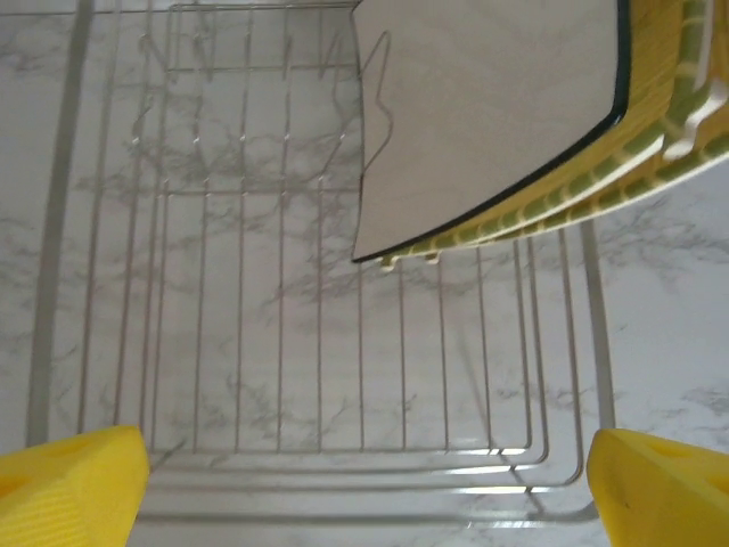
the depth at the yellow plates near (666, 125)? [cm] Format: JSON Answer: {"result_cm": 14.6}
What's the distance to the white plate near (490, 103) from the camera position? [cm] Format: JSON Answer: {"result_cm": 21.3}
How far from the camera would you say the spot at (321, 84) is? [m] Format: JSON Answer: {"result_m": 0.392}
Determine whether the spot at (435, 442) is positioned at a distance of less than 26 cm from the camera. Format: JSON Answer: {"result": false}
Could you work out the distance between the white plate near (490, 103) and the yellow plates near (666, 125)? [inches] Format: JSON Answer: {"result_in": 3.3}
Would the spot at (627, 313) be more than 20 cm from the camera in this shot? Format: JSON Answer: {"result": true}
